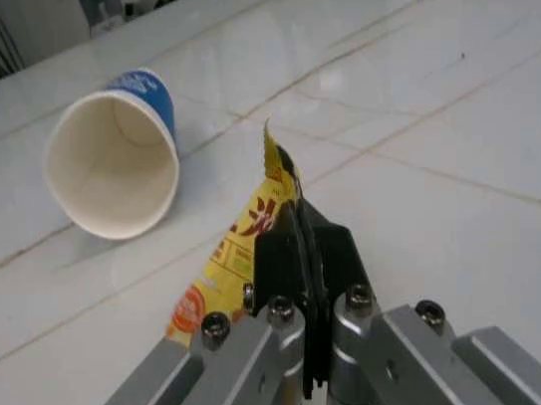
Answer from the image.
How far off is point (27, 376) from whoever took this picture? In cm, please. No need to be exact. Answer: I'd say 20 cm.
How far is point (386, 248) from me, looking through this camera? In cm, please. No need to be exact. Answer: Roughly 18 cm from the viewpoint.
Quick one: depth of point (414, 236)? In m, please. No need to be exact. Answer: 0.18 m from the camera.
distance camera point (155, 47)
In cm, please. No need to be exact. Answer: Somewhere near 56 cm.
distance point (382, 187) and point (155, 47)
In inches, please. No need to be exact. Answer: Around 19 in.
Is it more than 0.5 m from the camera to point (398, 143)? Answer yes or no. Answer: No.
